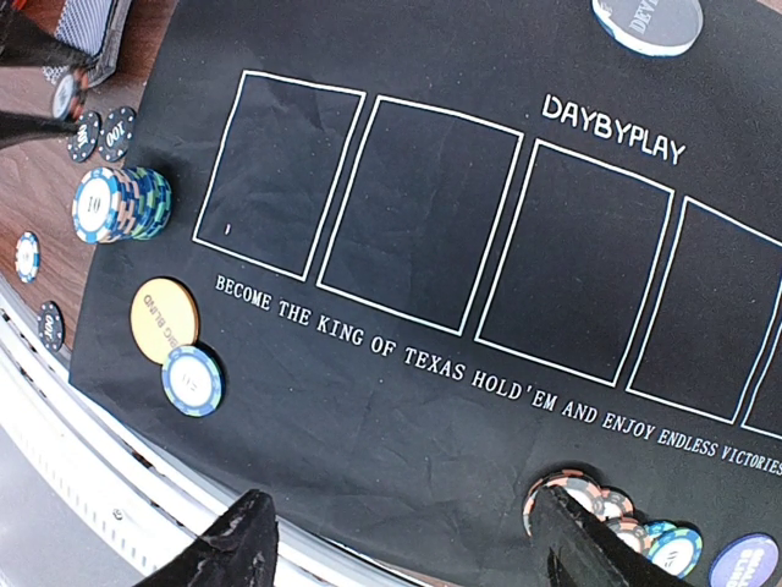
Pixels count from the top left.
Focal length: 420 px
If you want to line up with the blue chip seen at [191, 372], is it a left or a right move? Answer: Left!
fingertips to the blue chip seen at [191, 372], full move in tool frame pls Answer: Left by 11.2 cm, then down by 3.4 cm, then forward by 10.5 cm
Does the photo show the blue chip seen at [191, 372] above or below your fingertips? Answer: Above
